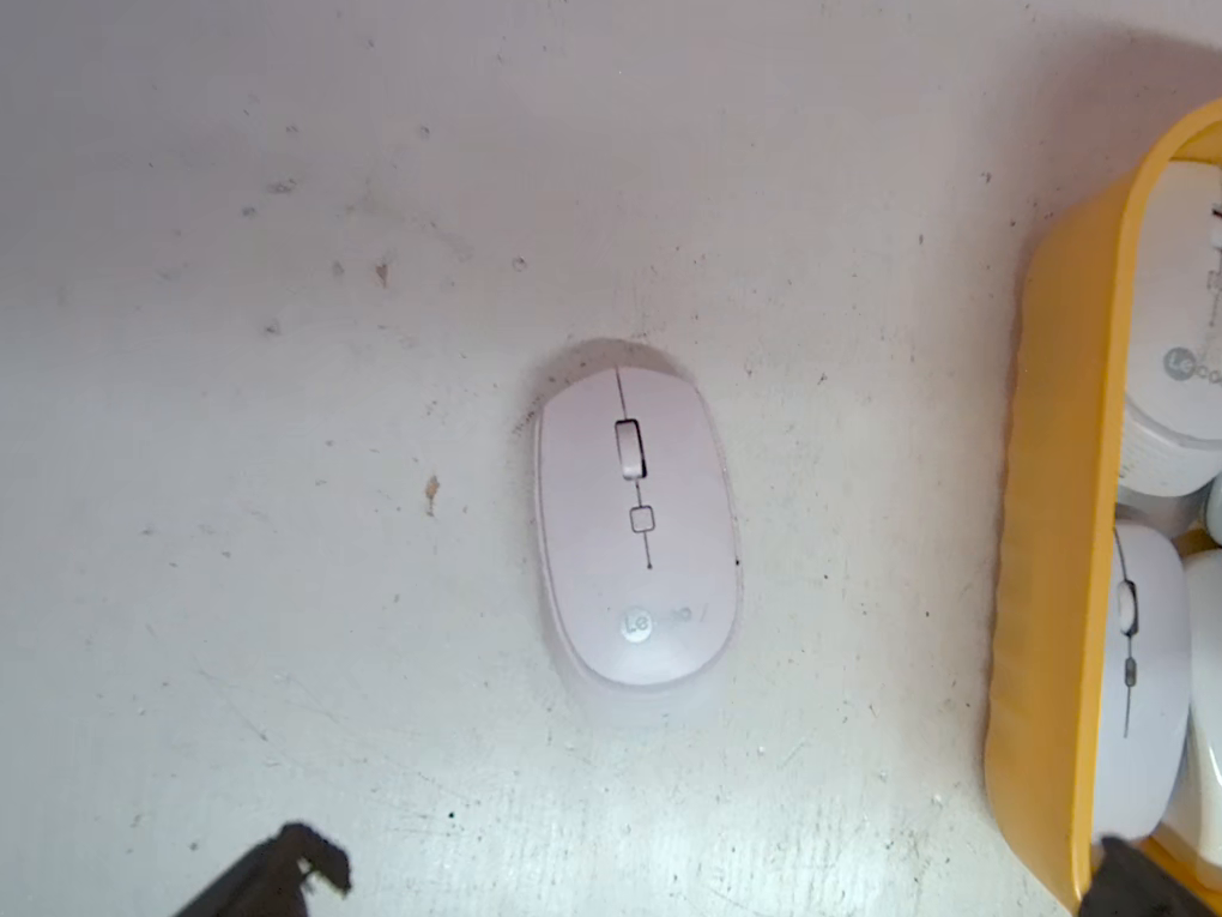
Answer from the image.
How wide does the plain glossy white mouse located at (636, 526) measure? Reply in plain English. I'd put it at 5.5 cm.
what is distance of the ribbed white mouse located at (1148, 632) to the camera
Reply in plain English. About 25.4 cm.
